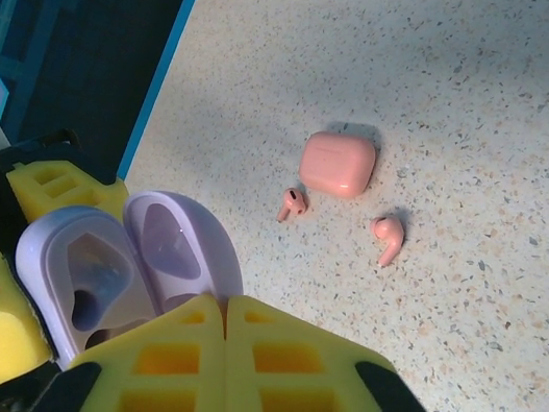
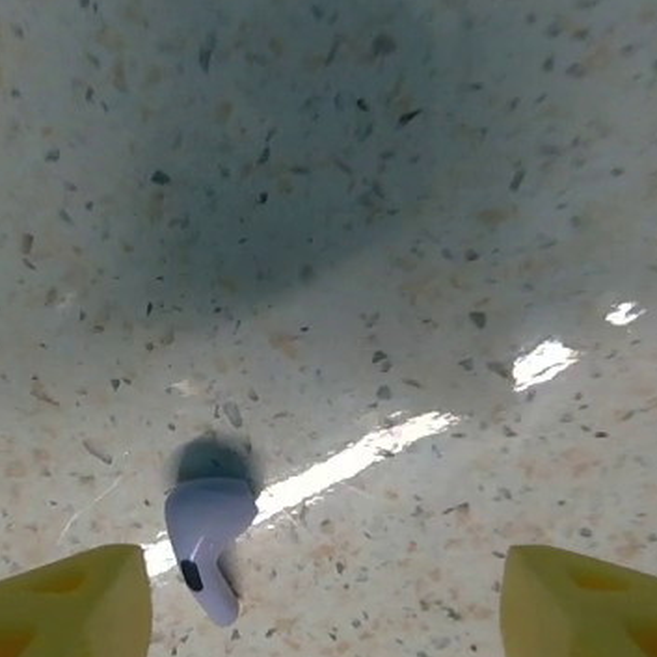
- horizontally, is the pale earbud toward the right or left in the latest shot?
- left
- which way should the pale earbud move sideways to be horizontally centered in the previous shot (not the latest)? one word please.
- left
